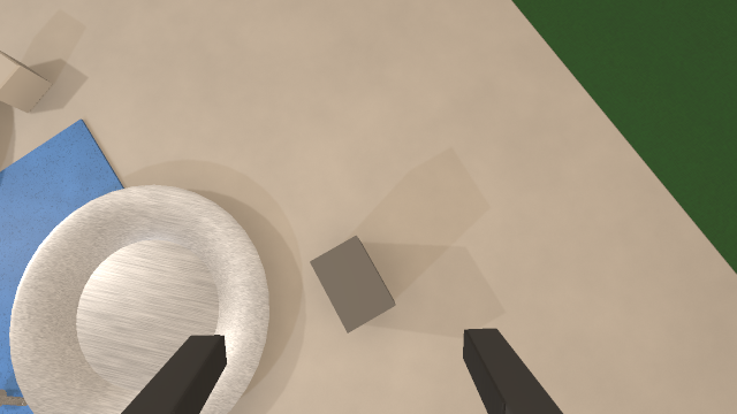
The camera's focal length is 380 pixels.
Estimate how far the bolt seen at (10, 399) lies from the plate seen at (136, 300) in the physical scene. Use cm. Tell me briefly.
Roughly 11.3 cm in a straight line.
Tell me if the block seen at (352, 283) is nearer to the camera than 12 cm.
No.
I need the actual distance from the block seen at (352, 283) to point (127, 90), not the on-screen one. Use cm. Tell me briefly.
Around 27.4 cm, point to point.
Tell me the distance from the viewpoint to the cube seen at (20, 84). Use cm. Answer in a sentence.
The depth is 32.6 cm.
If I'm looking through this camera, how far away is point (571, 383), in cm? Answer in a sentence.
It's about 28.5 cm away.
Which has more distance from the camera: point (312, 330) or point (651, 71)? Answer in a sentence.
I'd go with point (651, 71).
